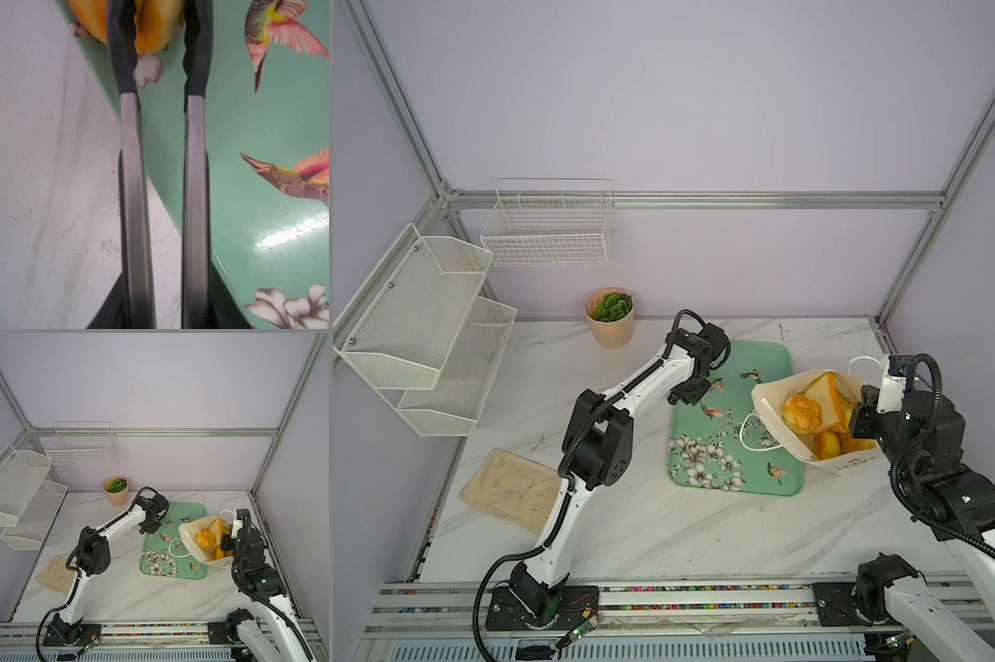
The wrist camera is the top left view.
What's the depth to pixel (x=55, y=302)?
10.6in
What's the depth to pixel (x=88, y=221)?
8.0in
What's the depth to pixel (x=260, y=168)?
4.9in
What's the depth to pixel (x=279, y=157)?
4.7in
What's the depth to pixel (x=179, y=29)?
4.7in
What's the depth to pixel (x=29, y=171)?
8.4in
